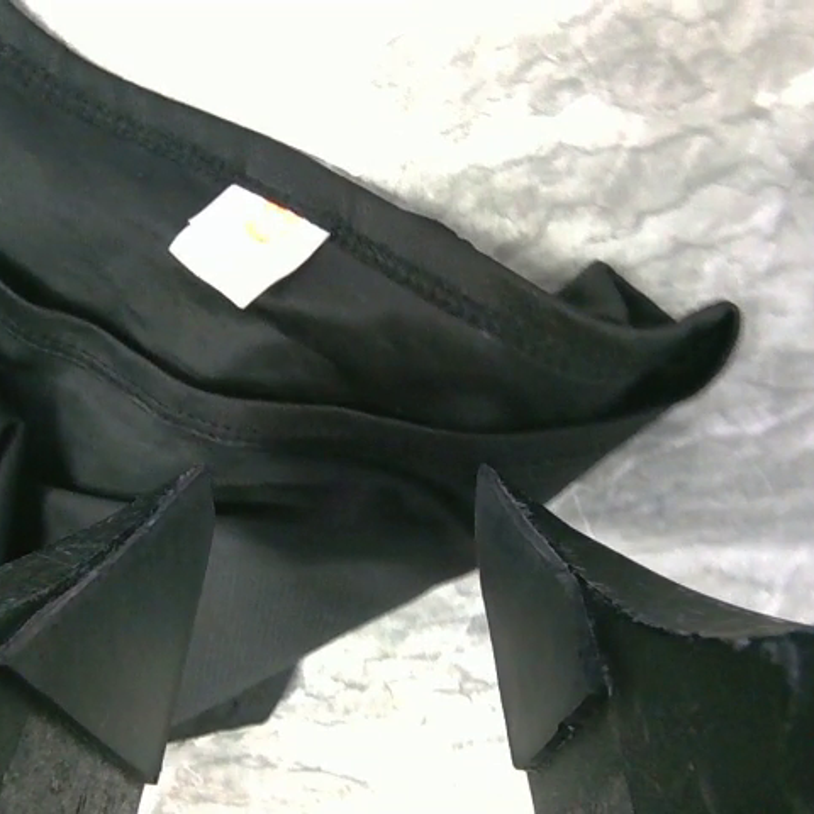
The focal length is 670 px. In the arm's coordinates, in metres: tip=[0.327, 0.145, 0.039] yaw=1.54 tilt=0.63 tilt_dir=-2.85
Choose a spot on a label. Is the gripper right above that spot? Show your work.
Label: pixel (248, 243)
Going straight down, the gripper lands at: (358, 459)
Error right in the picture ≈ -0.025 m
Error up in the picture ≈ 0.052 m
Picture right, in the arm's axes = (cos(yaw), sin(yaw)) = (cos(1.54), sin(1.54)) = (0.031, 1.000)
Picture up, in the arm's axes = (-sin(yaw), cos(yaw)) = (-1.000, 0.031)
Move = error right × picture right + error up × picture up = -0.025 × (0.031, 1.000) + 0.052 × (-1.000, 0.031) = (-0.053, -0.023) m
Target = tip + move = (0.327, 0.145) + (-0.053, -0.023) = (0.274, 0.122) m
Distance to move = √((-0.053)² + (-0.023)²) = 0.058 m
Lined up (within 0.02 m)? 0.058 ≥ 0.02, so no
